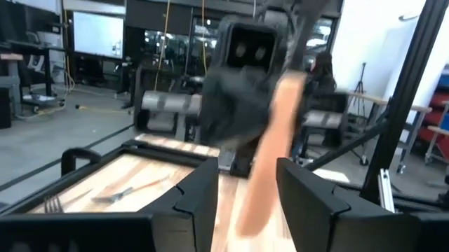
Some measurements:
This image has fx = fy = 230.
[request] distance gripper fingertips→the orange-handled fork located at 270,151? Report lengths in inches. Reply in plain English.
[reply] I'd put it at 0.8 in.
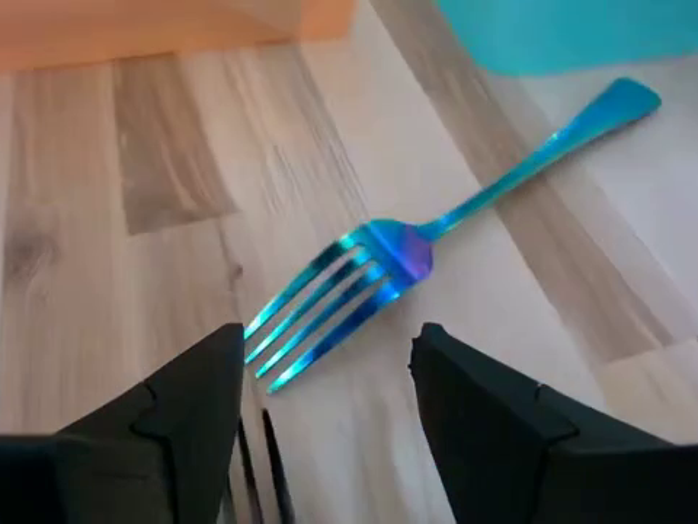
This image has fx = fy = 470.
[request] distance gripper fingertips→the slim iridescent blue-teal metal fork located at 394,262? Report lengths in inches. Reply in plain English.
[reply] I'd put it at 1.6 in.
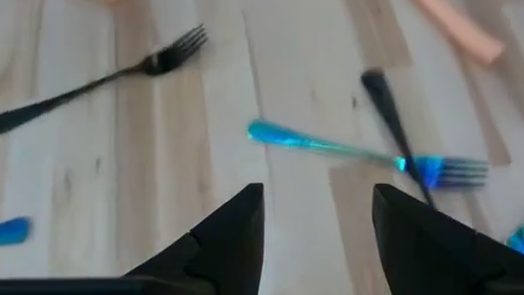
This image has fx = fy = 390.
[request] distance gripper fingertips→the black fork located at 92,87? Report lengths in inches. Reply in plain English.
[reply] I'd put it at 11.9 in.
